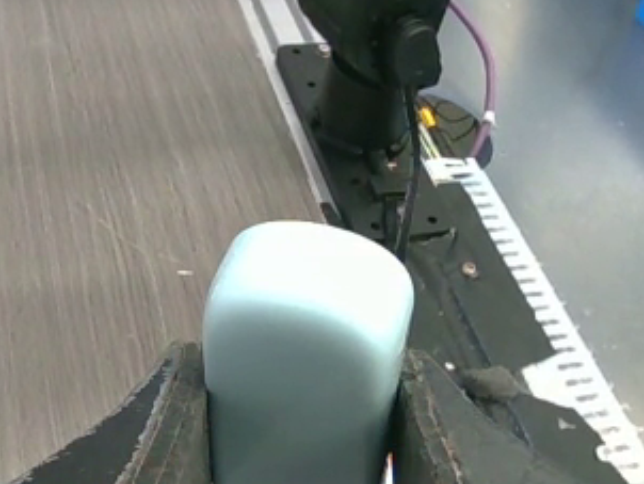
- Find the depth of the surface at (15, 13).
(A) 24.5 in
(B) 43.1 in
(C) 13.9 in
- (A) 24.5 in
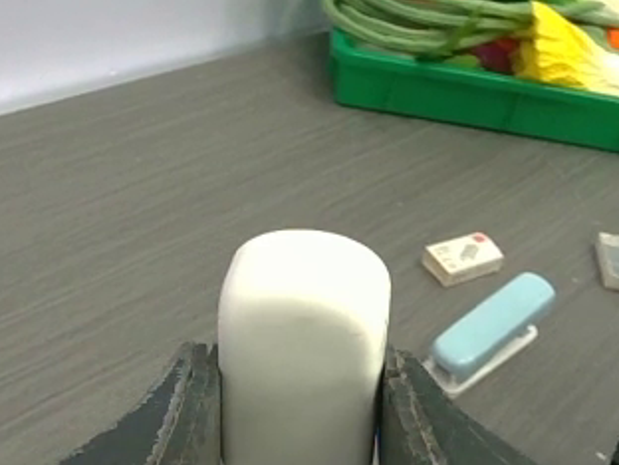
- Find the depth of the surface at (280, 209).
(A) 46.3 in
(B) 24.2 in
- (B) 24.2 in
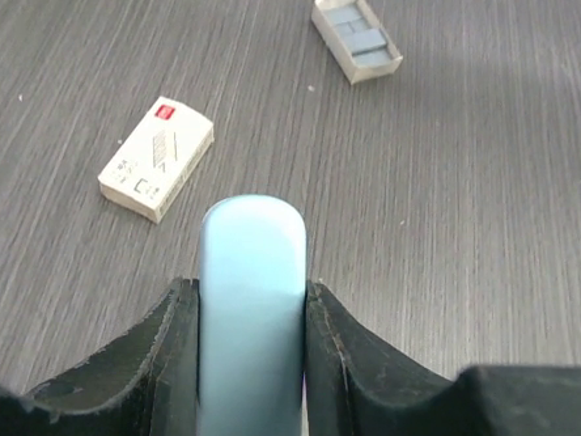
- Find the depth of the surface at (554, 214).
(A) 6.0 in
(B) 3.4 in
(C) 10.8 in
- (C) 10.8 in
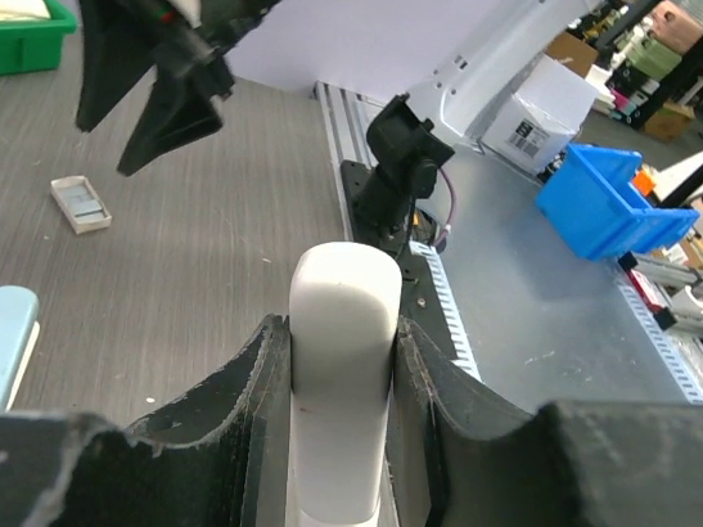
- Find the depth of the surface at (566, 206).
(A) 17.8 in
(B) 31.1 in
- (B) 31.1 in
